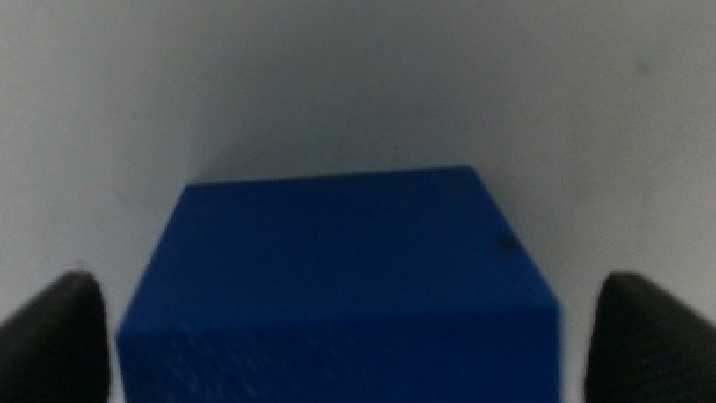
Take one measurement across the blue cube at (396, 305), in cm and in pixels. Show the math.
Real size ≈ 5.6 cm
Opposite edges: (131, 305), (558, 305)
Size in pixels = 558 - 131 = 427 px
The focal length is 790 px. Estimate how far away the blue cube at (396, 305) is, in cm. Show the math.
Distance from the camera = focal length × real size / size in pixels = 790 × 5.6 / 427 = 10.4 cm
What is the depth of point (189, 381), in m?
0.102
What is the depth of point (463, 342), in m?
0.101
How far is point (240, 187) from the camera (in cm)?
14.8
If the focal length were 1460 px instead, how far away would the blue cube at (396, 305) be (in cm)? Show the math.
Distance from the camera = focal length × real size / size in pixels = 1460 × 5.6 / 427 = 19.1 cm
